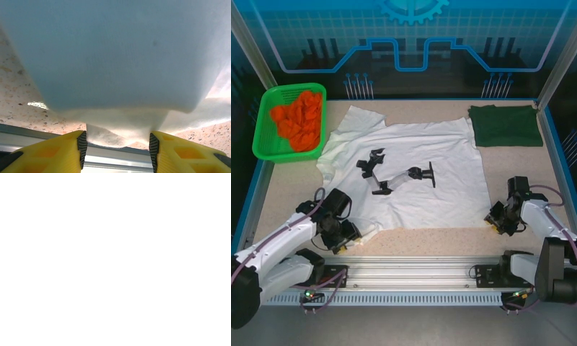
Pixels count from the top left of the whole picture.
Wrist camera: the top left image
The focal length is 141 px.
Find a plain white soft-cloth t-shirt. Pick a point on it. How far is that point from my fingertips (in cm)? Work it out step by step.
Where the fingertips would meet: at (117, 137), depth ~ 9.3 cm
Plain white soft-cloth t-shirt: at (119, 54), depth ~ 6.7 cm
Ahead = object depth - fingertip depth = 6.7 - 9.3 = -2.6 cm
Right of the fingertips ~ 0.1 cm
Down from the fingertips ~ -5.0 cm
Total distance = sqrt(ahead**2 + right**2 + down**2) = sqrt((-2.6)**2 + 0.1**2 + (-5.0)**2) = 5.6 cm
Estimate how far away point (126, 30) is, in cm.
6.2
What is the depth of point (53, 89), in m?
0.08
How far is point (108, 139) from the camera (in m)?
0.11
